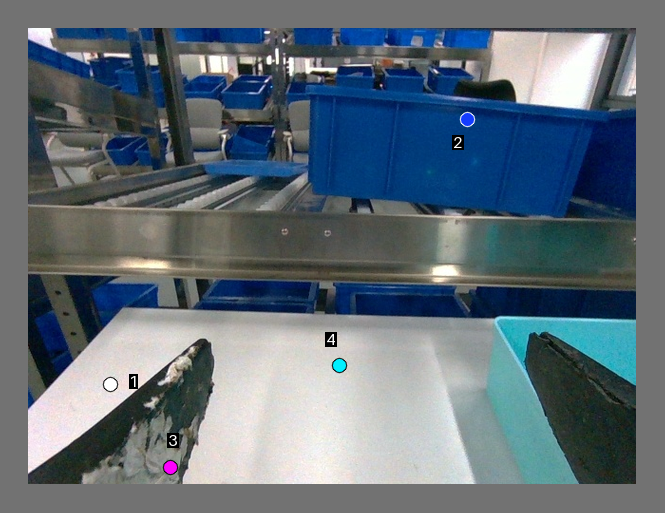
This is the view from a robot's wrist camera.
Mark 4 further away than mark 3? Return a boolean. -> True
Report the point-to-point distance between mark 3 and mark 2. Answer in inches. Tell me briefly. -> 25.2 inches
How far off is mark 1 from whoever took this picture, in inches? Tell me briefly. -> It's 18.9 inches away.
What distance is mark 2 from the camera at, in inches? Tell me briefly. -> Its depth is about 23.9 inches.
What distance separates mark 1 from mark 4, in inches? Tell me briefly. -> 11.4 inches or so.
